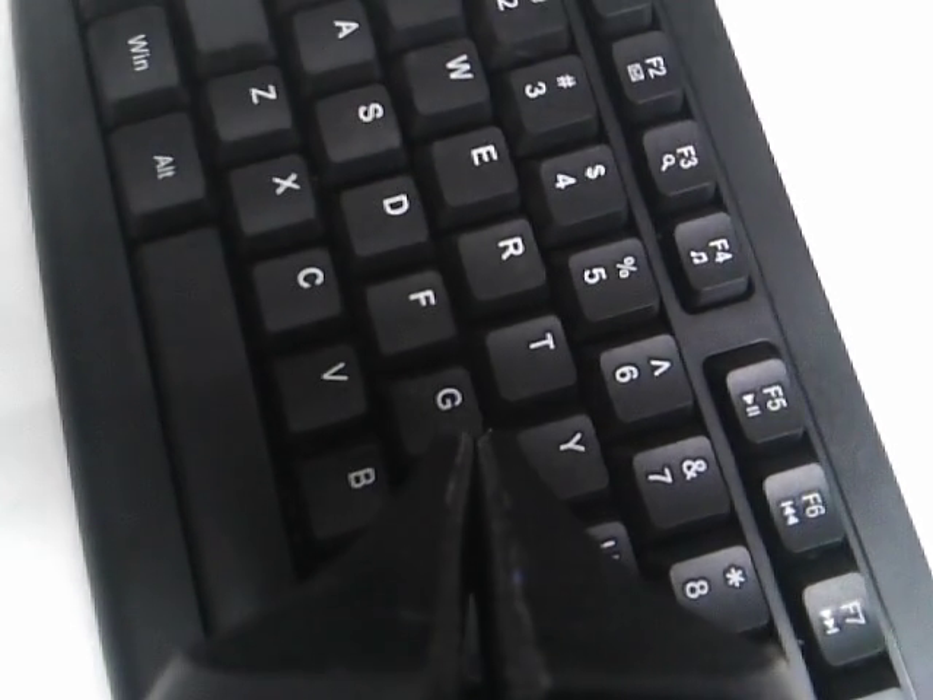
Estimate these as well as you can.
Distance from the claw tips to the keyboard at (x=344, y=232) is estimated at 2 inches.
